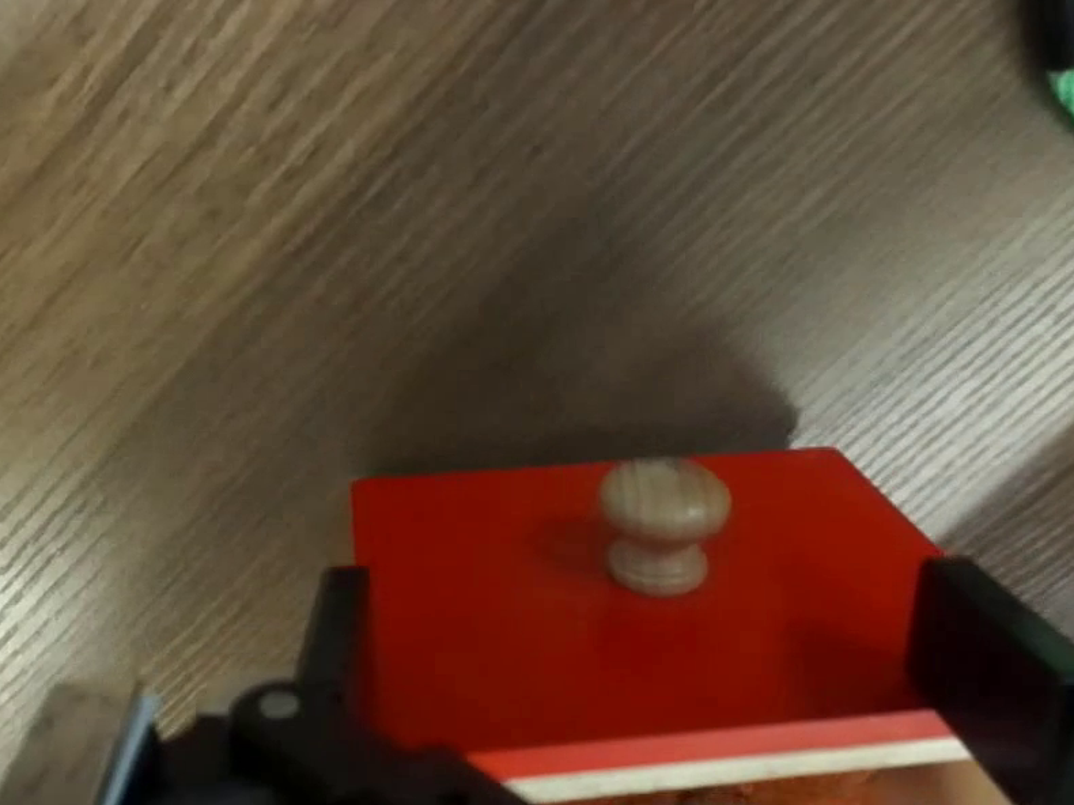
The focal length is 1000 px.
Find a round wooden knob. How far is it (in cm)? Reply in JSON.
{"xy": [662, 494], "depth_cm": 18.0}
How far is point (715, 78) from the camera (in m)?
0.197
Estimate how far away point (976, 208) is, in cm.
21.6
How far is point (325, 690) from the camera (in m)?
0.120
